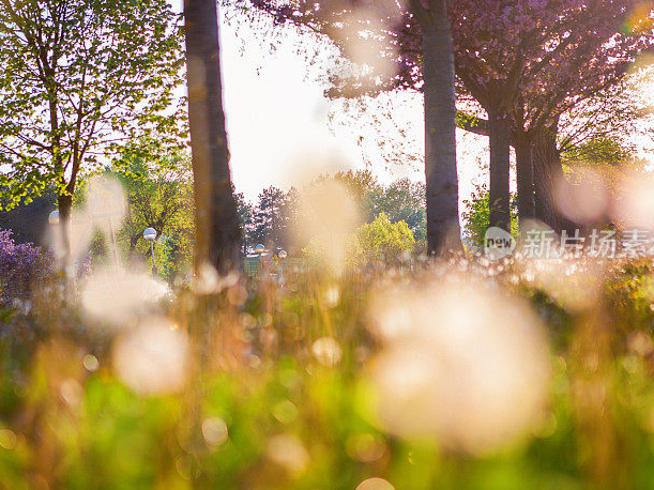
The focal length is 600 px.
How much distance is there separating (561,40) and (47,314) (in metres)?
14.8

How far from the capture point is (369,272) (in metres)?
6.88

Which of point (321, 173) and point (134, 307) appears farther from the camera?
point (321, 173)

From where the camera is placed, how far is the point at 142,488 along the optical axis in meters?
1.40

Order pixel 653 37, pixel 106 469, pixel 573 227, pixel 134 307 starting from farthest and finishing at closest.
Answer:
pixel 573 227 → pixel 653 37 → pixel 134 307 → pixel 106 469

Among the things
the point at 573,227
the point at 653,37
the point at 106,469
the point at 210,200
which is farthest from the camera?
the point at 573,227

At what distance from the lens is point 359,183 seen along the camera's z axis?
1892 inches

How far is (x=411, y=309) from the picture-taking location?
12.7 feet

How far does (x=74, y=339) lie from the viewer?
3806 millimetres

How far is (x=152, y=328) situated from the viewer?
12.2 ft

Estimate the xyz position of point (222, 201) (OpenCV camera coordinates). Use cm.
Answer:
(-128, -53, 730)

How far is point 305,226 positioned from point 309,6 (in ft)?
182

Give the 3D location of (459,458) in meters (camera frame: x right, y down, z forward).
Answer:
(0.31, 0.51, 1.45)

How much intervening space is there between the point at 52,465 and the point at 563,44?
52.9 ft

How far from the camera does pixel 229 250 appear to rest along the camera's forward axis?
722cm

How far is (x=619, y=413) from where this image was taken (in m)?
1.73

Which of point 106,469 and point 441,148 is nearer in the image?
point 106,469

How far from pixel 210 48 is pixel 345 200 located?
42480 mm

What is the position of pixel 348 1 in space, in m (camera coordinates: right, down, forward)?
(0.44, -5.05, 12.53)

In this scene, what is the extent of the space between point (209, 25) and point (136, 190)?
4846 cm

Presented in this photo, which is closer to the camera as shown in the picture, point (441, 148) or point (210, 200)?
point (210, 200)

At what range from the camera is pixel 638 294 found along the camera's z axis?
6.14m

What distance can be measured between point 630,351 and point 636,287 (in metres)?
4.14
